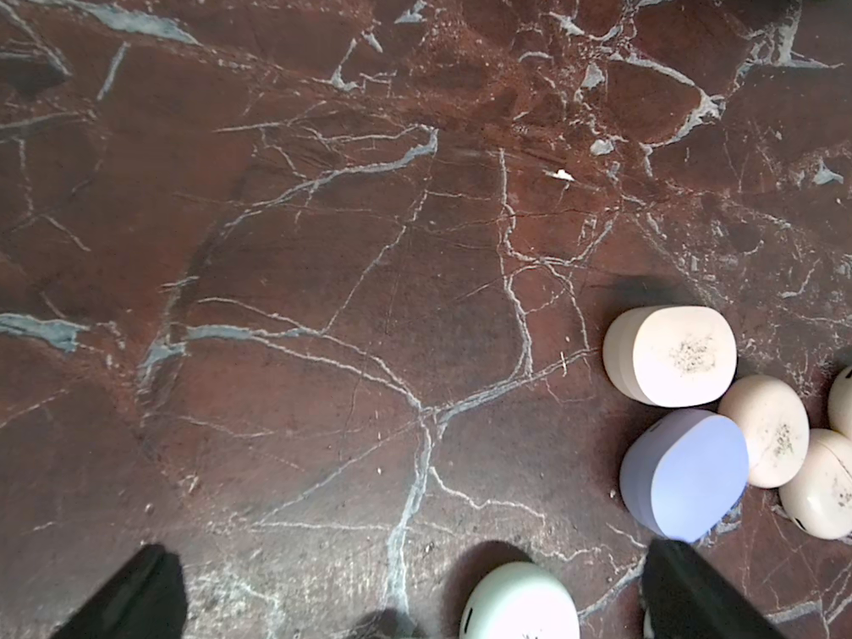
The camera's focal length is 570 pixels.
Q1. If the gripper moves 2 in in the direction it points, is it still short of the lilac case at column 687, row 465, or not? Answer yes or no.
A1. Yes.

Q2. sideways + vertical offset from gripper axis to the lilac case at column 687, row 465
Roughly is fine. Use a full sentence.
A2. The in-plane displacement from the gripper axis to the lilac case at column 687, row 465 amounts to 0.12 m to the right and 0.10 m down.

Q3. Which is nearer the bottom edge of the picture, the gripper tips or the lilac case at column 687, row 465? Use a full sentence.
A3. The gripper tips are closer to the bottom edge than the lilac case at column 687, row 465.

